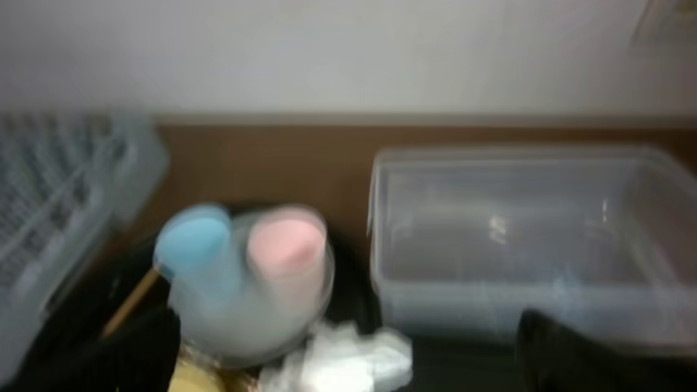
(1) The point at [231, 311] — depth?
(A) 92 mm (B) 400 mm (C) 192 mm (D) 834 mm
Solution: B
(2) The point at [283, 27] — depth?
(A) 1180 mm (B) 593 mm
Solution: B
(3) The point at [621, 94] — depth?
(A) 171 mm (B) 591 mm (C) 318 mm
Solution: B
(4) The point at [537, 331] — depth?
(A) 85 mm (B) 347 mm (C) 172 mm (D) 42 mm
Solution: A
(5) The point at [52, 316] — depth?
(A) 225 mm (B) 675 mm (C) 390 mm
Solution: C
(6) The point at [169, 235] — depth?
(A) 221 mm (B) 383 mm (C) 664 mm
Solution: B
